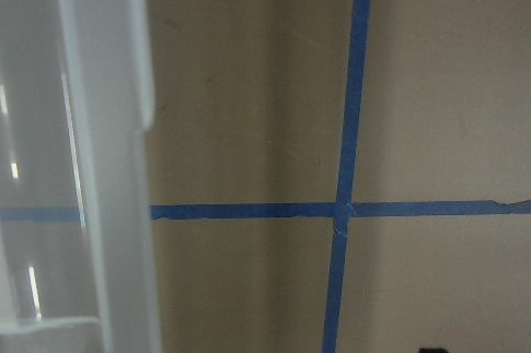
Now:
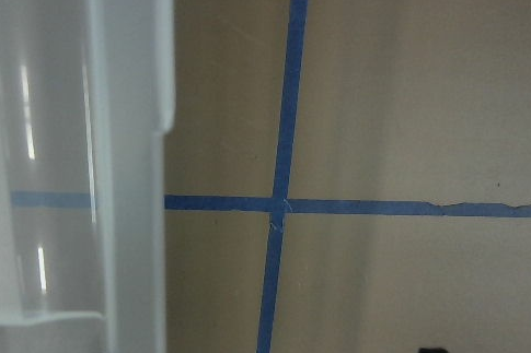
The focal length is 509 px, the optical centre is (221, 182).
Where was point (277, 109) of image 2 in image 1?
[340, 114]
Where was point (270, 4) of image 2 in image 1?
[332, 9]
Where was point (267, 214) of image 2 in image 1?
[331, 219]
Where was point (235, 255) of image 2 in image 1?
[299, 261]
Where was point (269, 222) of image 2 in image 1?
[333, 227]
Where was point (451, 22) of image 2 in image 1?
[515, 17]
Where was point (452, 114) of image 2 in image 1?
[517, 110]
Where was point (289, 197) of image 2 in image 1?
[353, 201]
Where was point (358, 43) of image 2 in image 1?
[421, 43]
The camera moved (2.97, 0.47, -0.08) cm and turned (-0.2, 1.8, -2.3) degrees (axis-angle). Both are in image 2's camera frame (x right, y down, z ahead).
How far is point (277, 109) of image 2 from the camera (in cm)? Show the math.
In image 1: (340, 114)
Lens distortion: small
Corrected for the turn = (340, 114) rotated by (0.2, -1.8, 2.3) degrees = (326, 117)
Parallax in x = 326 − 277 = 49 px
Pixels from centre = 326 − 221 = 105 px
Depth = (focal length × move right − pixels from centre × move ahead) ÷ parallax = (509 × 2.97 − 105 × (-0.08)) ÷ 49 = (1511.73 − (-8.4)) ÷ 49 = 1520.13 ÷ 49 = 31.0 cm
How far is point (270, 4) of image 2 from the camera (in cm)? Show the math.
In image 1: (332, 9)
Lens distortion: small
Corrected for the turn = (332, 9) rotated by (0.2, -1.8, 2.3) degrees = (322, 12)
Parallax in x = 322 − 270 = 52 px
Pixels from centre = 322 − 221 = 101 px
Depth = (focal length × move right − pixels from centre × move ahead) ÷ parallax = (509 × 2.97 − 101 × (-0.08)) ÷ 52 = (1511.73 − (-8.08)) ÷ 52 = 1519.81 ÷ 52 = 29.2 cm
